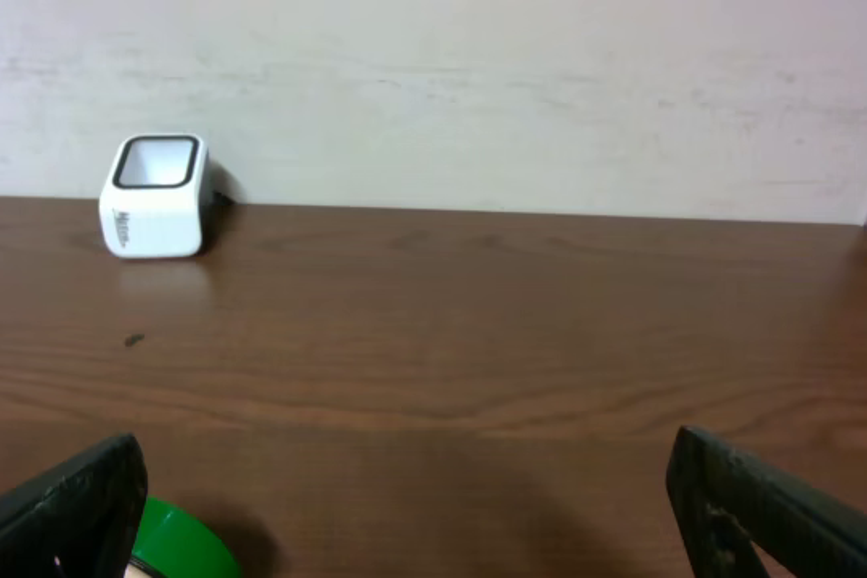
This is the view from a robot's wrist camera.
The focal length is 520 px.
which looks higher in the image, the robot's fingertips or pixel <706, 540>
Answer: the robot's fingertips
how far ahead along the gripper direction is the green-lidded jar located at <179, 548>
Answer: 2.4 in
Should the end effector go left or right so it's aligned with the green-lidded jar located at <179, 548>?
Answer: left
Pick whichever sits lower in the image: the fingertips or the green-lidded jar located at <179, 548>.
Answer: the green-lidded jar located at <179, 548>
